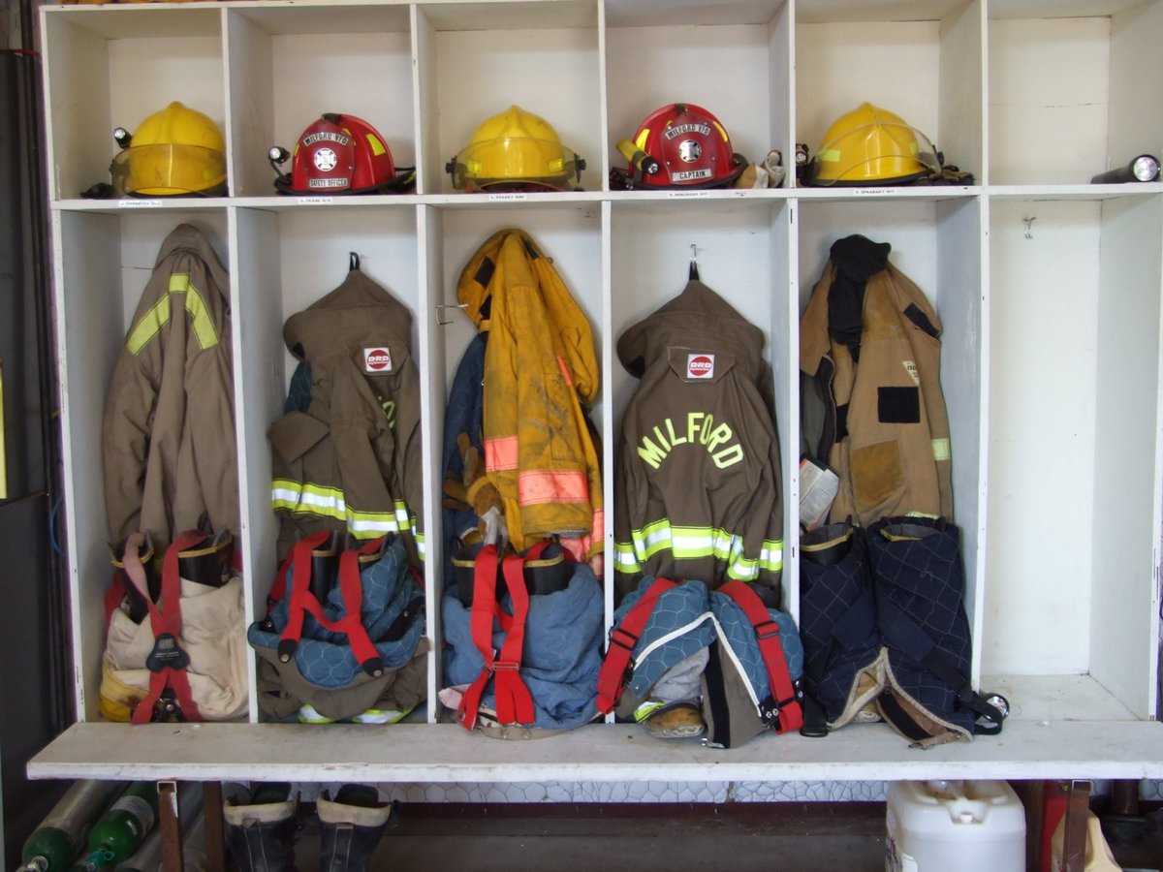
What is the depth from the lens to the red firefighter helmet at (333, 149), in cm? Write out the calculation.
Edge pixels: (272, 168), (415, 168)
Physical size across the line of sight ~ 36.7 cm
Size in pixels = 415 - 272 = 143 px
Focal length ~ 970 px
Distance from the camera = focal length * physical size / size in pixels = 970 * 36.7 / 143 = 248.9 cm
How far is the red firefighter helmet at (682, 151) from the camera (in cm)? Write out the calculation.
Edge pixels: (617, 147), (732, 146)
Physical size across the line of sight ~ 29.3 cm
Size in pixels = sqrt((732 - 617)**2 + (147 - 146)**2) = 115 px
Distance from the camera = focal length * physical size / size in pixels = 970 * 29.3 / 115 = 247.1 cm
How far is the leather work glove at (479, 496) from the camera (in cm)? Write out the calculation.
Edge pixels: (457, 438), (505, 544)
Physical size across the line of sight ~ 31.7 cm
Size in pixels = sqrt((505 - 457)**2 + (544 - 438)**2) = 116 px
Distance from the camera = focal length * physical size / size in pixels = 970 * 31.7 / 116 = 265.1 cm
